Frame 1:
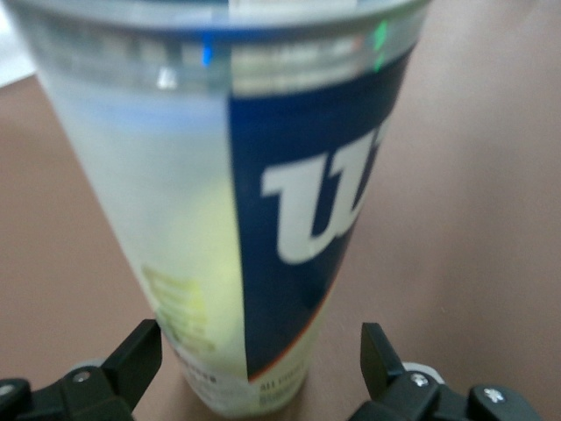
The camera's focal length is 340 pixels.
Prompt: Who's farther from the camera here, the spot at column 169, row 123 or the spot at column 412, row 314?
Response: The spot at column 412, row 314

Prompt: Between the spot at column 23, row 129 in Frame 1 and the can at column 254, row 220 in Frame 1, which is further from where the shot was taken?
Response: The spot at column 23, row 129 in Frame 1

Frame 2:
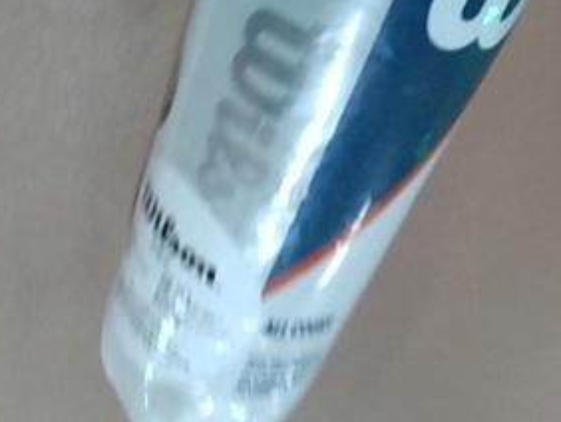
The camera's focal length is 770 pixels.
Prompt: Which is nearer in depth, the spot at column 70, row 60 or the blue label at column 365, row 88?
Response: The blue label at column 365, row 88

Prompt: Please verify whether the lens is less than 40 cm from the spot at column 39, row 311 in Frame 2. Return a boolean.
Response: True

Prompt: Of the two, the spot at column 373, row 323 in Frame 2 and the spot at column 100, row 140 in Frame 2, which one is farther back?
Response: The spot at column 373, row 323 in Frame 2

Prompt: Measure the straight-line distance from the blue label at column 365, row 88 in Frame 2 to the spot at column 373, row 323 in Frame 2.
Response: About 17.2 cm

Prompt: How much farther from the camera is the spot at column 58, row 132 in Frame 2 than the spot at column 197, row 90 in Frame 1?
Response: 17.9 cm

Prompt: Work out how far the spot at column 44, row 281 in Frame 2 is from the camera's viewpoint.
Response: About 29.3 cm

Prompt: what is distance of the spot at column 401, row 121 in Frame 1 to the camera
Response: About 40.8 cm

